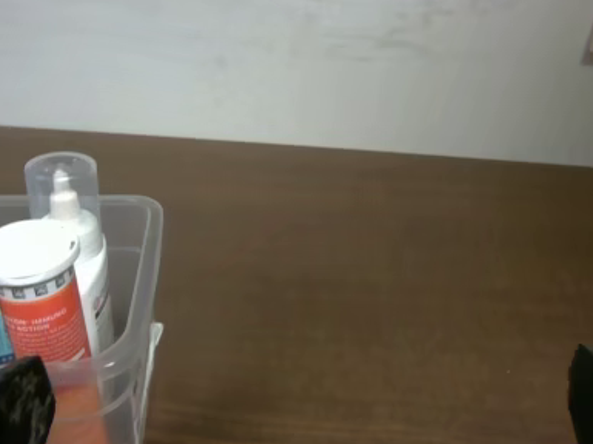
1. Are my finger tips less than 300mm off from the small white-capped bottle? Return a boolean.
True
